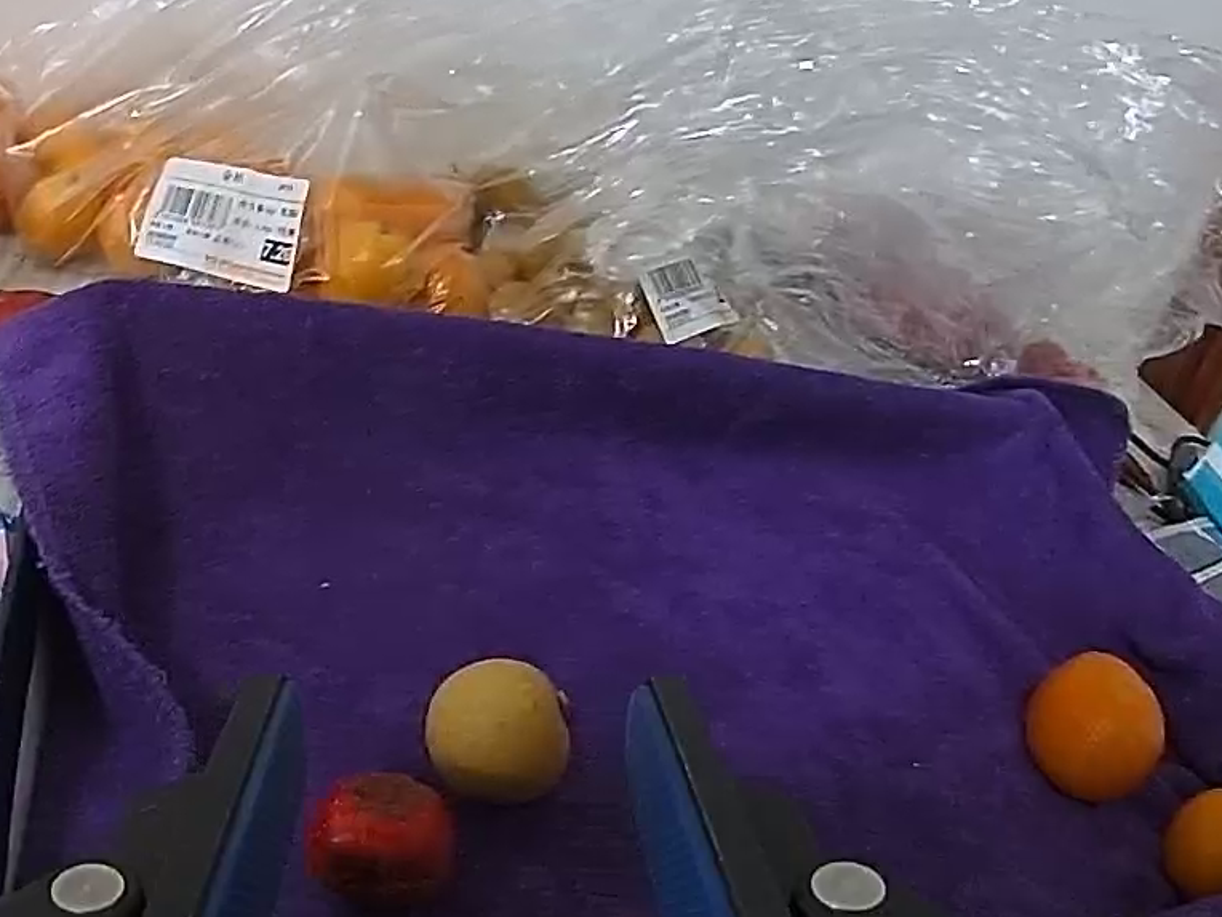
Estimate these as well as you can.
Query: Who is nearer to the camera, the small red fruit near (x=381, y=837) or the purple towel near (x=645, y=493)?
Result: The small red fruit.
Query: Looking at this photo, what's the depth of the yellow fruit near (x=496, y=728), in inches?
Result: 6.7 in.
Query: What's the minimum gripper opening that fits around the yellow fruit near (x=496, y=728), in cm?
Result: 2.7 cm.
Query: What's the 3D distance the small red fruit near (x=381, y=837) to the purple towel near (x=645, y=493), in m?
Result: 0.153 m.
